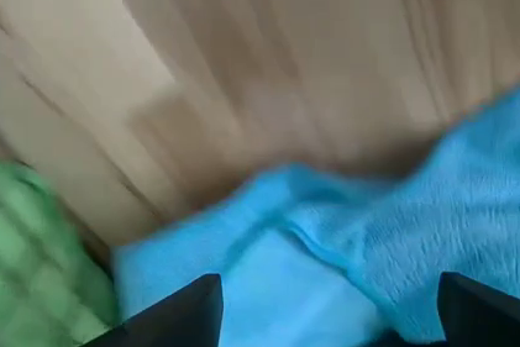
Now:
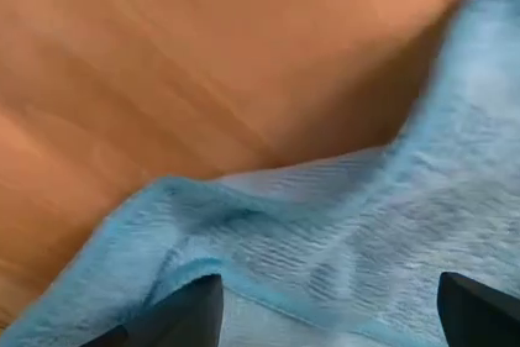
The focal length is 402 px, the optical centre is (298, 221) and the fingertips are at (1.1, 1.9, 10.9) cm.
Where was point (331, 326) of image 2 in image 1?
[339, 272]
